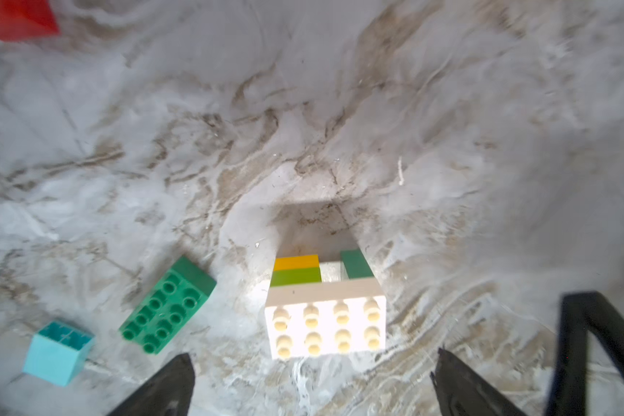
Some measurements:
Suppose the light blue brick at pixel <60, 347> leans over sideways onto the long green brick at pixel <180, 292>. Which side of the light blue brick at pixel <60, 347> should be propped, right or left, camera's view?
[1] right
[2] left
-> [1]
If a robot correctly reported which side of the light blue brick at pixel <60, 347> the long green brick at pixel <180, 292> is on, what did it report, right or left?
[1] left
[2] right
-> [2]
